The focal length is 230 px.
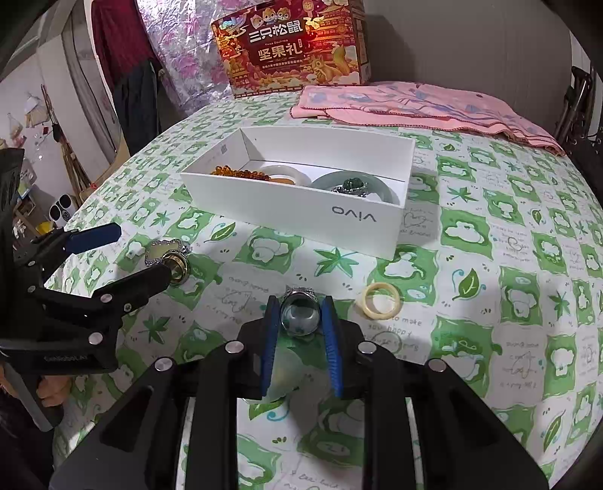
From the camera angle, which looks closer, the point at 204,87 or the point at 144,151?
the point at 144,151

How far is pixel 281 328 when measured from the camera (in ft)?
0.413

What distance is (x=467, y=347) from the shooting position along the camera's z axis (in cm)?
9.4

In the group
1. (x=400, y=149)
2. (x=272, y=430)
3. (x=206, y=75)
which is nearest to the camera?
(x=272, y=430)

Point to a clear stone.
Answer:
[300, 315]

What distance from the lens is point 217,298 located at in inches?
5.75

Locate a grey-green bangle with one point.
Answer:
(379,186)

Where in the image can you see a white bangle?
(281,172)

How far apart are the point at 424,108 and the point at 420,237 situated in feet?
0.932

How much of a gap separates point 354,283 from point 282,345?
0.185ft

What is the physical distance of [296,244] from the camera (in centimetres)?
16.5

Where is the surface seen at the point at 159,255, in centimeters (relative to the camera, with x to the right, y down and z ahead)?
(-12.3, 0.8, 17.8)

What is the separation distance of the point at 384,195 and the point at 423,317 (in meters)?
0.100

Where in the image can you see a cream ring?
(381, 300)

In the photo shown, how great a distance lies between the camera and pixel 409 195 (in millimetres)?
181

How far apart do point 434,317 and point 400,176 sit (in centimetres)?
12.9

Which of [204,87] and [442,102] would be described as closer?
[442,102]

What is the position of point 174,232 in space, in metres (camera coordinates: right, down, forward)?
(-0.121, -0.014, 0.201)

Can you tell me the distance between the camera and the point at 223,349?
0.247ft

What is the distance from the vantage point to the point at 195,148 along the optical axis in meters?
0.336

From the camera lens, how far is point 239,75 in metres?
0.523
